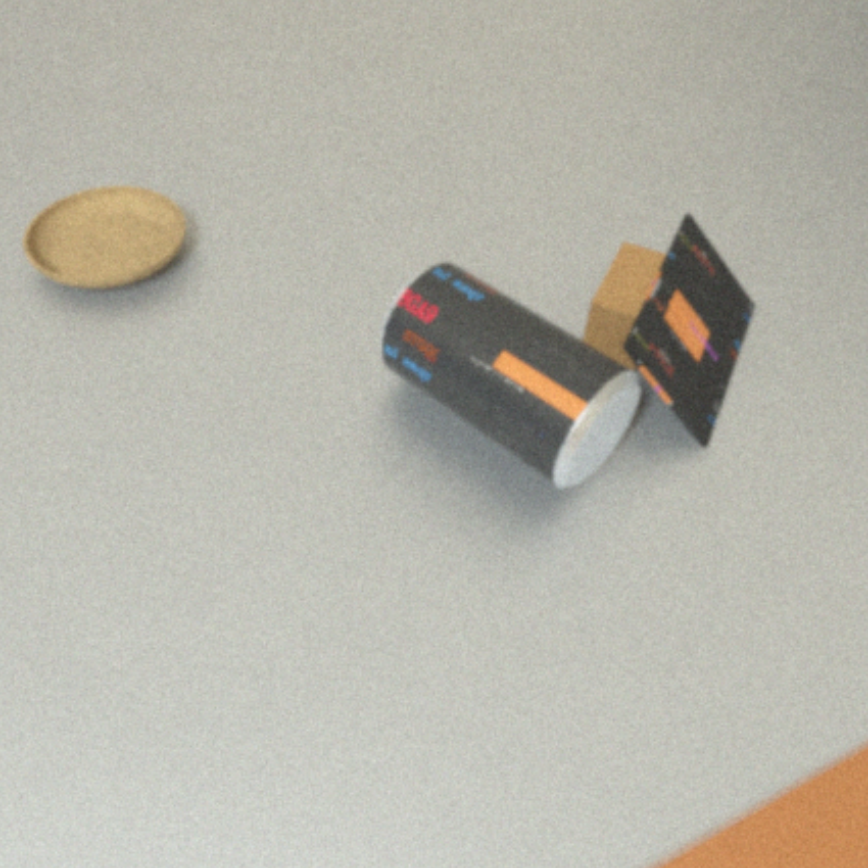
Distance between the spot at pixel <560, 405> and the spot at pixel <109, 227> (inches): 13.1
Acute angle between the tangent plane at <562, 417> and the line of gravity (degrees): 45
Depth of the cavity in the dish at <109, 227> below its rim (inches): 0.5
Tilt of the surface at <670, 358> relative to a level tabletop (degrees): 42
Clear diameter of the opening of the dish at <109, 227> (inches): 3.6
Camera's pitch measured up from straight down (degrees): 40
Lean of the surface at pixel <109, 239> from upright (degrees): 90
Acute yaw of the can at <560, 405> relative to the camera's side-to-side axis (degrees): 43
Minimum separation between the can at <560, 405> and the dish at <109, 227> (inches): 6.3
